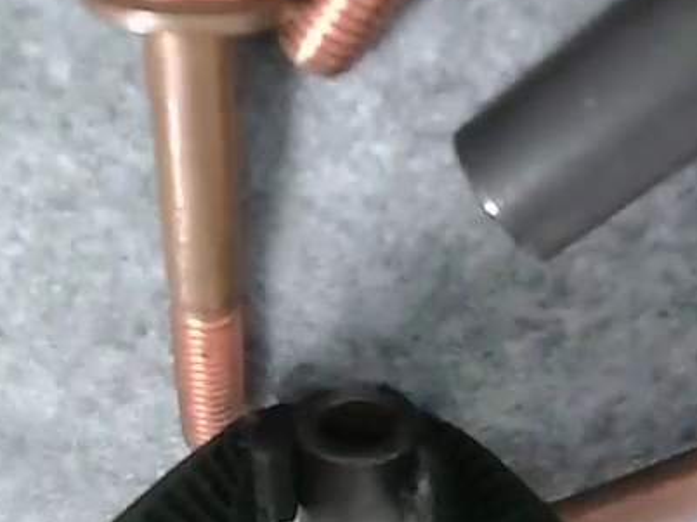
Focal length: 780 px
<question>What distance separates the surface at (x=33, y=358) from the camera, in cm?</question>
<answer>11.9 cm</answer>
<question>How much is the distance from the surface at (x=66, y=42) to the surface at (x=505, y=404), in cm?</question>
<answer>7.6 cm</answer>
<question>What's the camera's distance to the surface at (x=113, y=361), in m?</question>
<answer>0.118 m</answer>
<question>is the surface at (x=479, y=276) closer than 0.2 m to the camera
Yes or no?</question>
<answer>Yes</answer>
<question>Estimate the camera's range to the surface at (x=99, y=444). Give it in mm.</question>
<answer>128 mm</answer>
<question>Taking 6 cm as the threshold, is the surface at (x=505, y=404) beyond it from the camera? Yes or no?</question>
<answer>Yes</answer>
